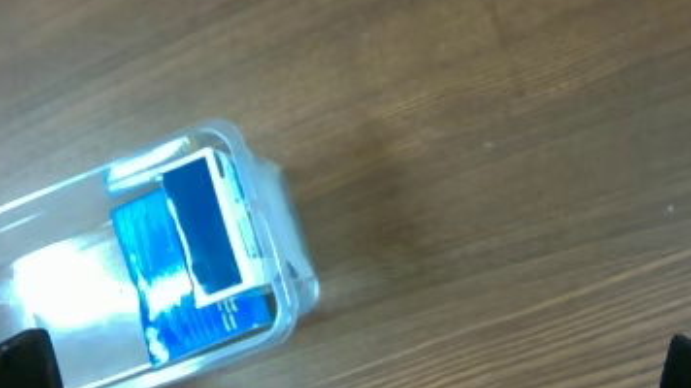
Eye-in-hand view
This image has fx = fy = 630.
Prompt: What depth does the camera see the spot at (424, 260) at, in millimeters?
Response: 425 mm.

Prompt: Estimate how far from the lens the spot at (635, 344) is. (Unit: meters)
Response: 0.389 m.

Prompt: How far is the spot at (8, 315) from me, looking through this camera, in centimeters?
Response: 50.3 cm.

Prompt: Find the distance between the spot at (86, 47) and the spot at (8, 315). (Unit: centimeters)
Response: 21.5 cm.

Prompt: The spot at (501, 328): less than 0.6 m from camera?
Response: Yes.

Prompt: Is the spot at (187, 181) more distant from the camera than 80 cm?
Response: No.

